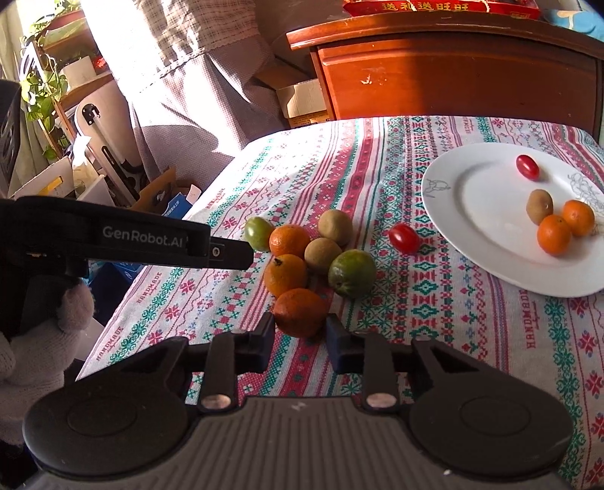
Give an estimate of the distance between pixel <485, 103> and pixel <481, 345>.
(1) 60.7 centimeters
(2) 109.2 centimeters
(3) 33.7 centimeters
(3)
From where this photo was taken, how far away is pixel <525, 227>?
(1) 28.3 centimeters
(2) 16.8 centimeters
(2)
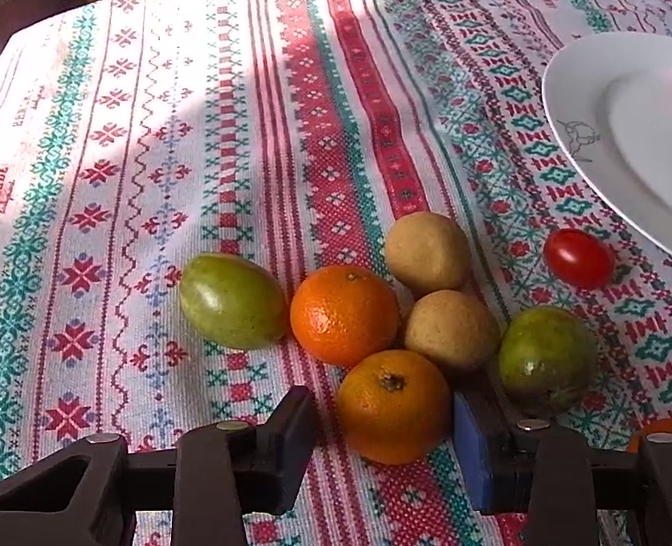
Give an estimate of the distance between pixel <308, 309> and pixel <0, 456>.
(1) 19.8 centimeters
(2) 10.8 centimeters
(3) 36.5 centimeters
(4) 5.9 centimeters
(2)
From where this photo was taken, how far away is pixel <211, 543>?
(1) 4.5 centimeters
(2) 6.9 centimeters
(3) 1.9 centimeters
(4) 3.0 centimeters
(2)
